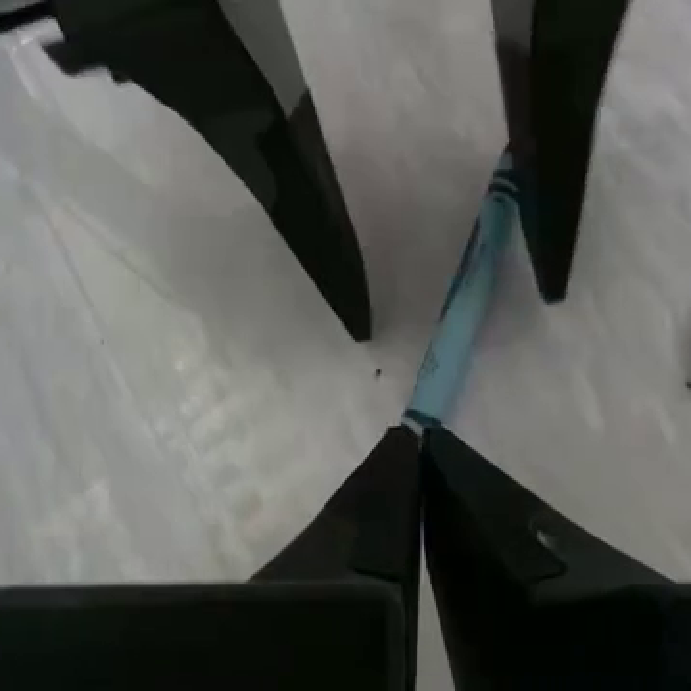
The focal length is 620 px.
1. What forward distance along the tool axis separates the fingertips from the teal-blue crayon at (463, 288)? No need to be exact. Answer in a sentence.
The axial distance from the jaws to the teal-blue crayon at (463, 288) is 2 in.
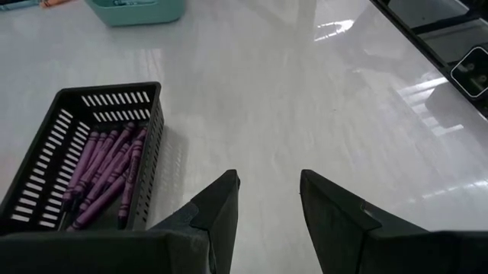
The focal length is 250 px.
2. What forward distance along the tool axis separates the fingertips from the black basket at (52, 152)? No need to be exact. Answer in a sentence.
The axial distance from the jaws to the black basket at (52, 152) is 5 in.
